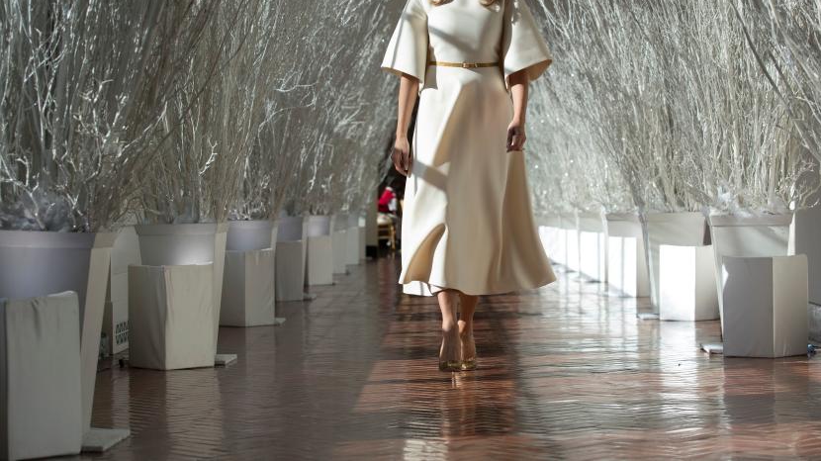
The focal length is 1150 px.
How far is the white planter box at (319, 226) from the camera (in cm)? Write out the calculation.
Edge pixels: (305, 225), (331, 225)
Physical size ≈ 20.9 cm
Apparent size = 331 − 305 = 26 px
Distance from the camera = focal length × physical size ÷ apparent size = 1150 × 20.9 ÷ 26 = 924.4 cm
